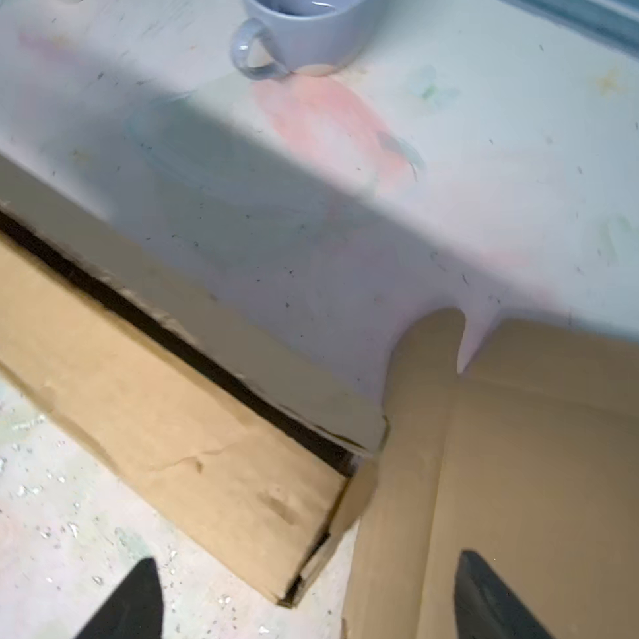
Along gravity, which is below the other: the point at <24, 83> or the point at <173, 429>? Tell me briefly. It's the point at <24, 83>.
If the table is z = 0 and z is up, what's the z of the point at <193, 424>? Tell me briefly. Its height is 16.8 cm.
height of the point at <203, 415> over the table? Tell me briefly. Its height is 16.9 cm.
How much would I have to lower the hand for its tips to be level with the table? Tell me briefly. I'd estimate 22.9 cm.
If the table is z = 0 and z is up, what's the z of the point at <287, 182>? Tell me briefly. Its height is 0.0 cm.
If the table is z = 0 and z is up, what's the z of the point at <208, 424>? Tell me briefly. It's 16.9 cm up.
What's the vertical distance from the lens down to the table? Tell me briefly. The camera is at 33.3 cm.
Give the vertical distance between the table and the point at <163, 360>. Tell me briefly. Its height is 17.0 cm.
